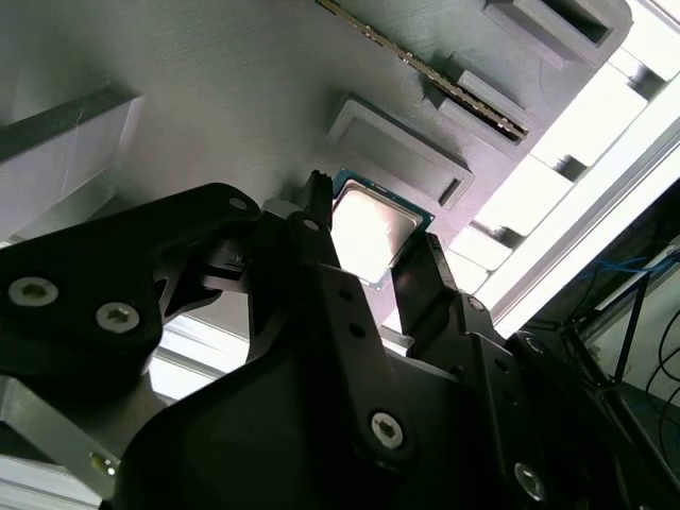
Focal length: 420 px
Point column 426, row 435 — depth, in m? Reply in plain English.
The range from the camera to point column 426, row 435 is 0.074 m.
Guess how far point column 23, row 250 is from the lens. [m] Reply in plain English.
Point column 23, row 250 lies at roughly 0.071 m from the camera.
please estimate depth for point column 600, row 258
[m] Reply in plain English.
The z-distance from the camera to point column 600, row 258 is 1.202 m.
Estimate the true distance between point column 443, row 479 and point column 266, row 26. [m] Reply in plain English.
Point column 266, row 26 lies at a distance from point column 443, row 479 of about 0.148 m.
